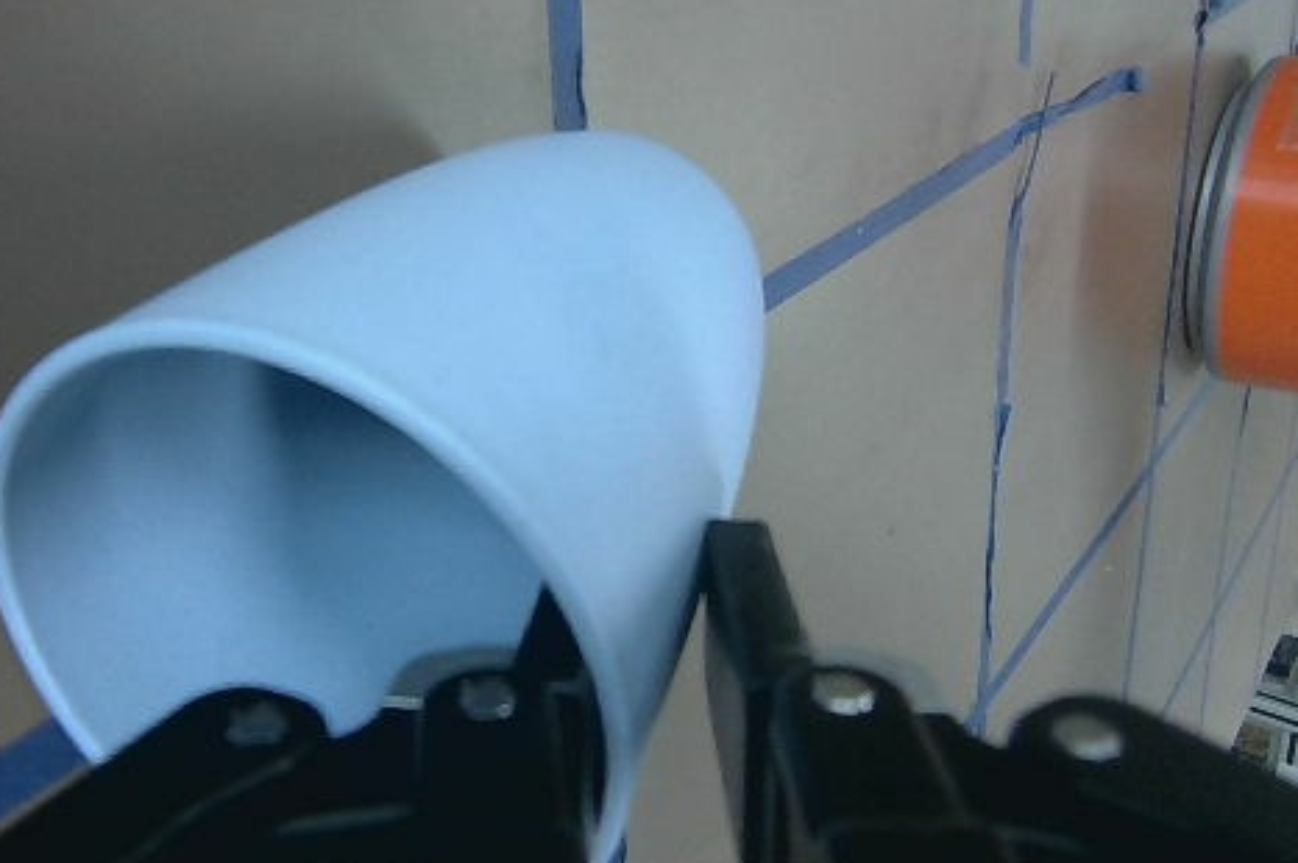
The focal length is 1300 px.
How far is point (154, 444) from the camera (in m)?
0.171
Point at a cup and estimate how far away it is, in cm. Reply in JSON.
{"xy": [463, 393], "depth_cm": 13.0}
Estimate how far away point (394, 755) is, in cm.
10.5
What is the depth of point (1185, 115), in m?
0.618
